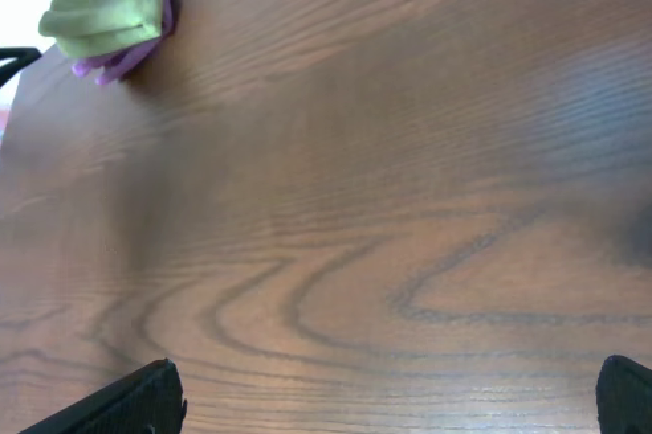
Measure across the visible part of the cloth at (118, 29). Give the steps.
Real span ≈ 14.7 cm
Edge pixels: (39, 29), (162, 29)
Span in the image = 162 - 39 = 123 px
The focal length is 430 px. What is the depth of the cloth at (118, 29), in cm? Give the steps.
Distance = focal length × real span / span in the image = 430 × 14.7 / 123 = 51.4 cm
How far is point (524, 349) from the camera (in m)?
0.232
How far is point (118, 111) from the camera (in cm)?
58.2
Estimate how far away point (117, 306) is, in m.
0.466
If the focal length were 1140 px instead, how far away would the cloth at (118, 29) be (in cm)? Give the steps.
Distance = focal length × real span / span in the image = 1140 × 14.7 / 123 = 136.2 cm
